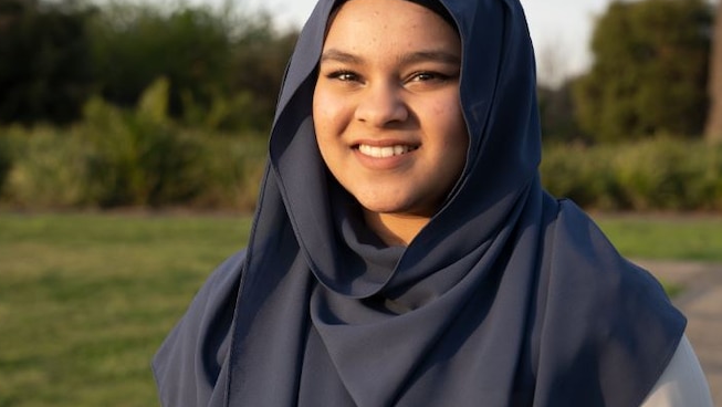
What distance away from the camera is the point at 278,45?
30.5 meters

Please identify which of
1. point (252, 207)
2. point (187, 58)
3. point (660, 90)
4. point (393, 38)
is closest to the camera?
point (393, 38)

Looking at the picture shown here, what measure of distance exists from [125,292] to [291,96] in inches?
269

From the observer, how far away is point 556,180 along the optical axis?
17533 mm

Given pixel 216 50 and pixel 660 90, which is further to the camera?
pixel 216 50

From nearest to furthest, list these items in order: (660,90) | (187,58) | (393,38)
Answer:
(393,38)
(660,90)
(187,58)

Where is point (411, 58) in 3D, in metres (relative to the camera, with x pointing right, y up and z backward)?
(0.09, 0.25, -1.96)

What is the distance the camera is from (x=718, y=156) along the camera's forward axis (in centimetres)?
1830

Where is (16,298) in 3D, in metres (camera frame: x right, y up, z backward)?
(-2.50, -0.69, -8.34)

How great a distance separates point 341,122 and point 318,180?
122mm

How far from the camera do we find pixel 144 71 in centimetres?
2843

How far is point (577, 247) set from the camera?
1937 mm

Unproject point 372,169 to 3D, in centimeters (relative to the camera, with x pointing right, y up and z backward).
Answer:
(2, 6, -201)

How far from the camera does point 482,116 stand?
1.95 metres

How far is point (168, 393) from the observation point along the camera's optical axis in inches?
86.6

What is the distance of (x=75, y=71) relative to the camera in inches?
991

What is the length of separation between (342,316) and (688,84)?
22.6m

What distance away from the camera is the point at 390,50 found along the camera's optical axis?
1.96 m

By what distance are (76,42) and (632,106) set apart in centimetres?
1204

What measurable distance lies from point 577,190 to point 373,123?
53.2 feet

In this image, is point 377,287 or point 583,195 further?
point 583,195

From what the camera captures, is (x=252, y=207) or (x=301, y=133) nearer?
(x=301, y=133)

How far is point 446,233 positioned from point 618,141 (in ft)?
74.5
